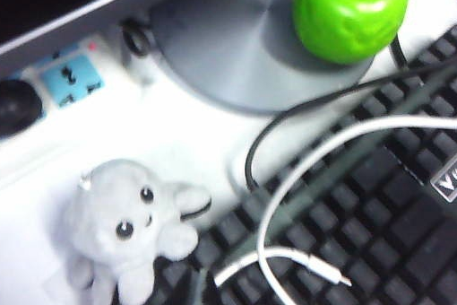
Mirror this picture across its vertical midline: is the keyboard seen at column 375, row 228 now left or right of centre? left
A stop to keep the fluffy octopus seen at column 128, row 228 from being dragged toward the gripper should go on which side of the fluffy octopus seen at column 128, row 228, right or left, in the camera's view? right
